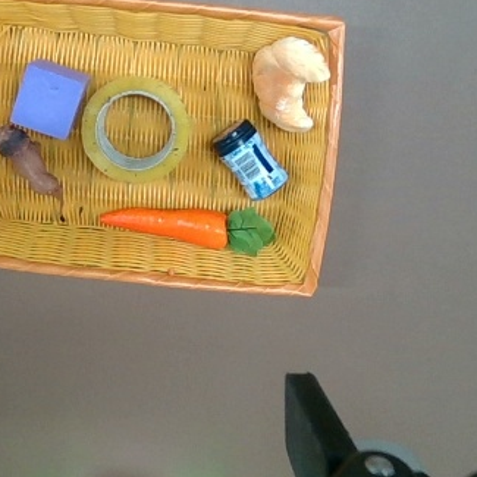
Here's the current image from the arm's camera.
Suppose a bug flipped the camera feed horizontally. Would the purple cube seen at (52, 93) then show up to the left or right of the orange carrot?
right
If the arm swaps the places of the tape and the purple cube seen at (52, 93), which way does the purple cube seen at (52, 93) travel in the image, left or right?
right
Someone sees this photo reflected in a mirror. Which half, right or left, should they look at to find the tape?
right
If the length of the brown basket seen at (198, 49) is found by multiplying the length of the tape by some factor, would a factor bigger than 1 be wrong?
no
